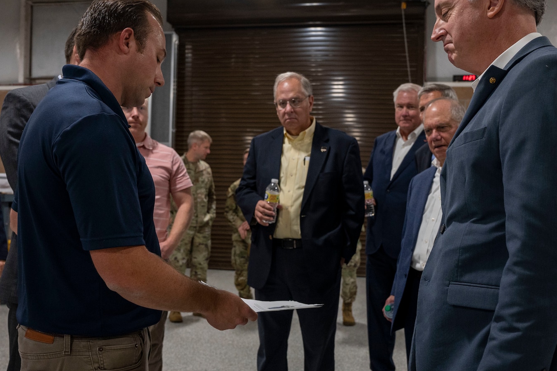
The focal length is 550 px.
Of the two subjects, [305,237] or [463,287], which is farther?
[305,237]

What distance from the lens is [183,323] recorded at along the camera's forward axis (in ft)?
15.5

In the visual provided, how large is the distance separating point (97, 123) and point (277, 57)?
655 centimetres

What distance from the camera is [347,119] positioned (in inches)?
287

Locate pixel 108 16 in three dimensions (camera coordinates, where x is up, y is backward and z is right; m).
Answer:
(0.41, -1.31, -0.41)

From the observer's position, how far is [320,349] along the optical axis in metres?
2.58

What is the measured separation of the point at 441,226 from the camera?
1127 mm

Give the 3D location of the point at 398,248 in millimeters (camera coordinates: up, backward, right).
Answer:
(-370, -3192, 699)

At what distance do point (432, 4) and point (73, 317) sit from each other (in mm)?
7238

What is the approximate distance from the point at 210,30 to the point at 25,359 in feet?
22.7

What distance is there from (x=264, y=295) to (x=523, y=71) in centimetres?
194

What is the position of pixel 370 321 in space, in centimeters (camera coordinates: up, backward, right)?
(-81, -328, 56)

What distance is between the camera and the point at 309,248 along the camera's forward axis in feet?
8.58

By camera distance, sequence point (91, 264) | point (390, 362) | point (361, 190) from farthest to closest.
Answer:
1. point (390, 362)
2. point (361, 190)
3. point (91, 264)

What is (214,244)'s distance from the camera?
25.1ft

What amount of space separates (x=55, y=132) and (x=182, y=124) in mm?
6716

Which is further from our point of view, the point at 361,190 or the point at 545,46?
the point at 361,190

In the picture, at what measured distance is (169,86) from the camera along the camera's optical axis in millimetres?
7584

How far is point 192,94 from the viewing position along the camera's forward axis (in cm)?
772

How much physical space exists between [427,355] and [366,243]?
2152mm

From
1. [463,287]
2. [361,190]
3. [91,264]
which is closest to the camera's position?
[463,287]

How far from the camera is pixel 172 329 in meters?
4.52

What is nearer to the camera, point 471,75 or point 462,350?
point 462,350
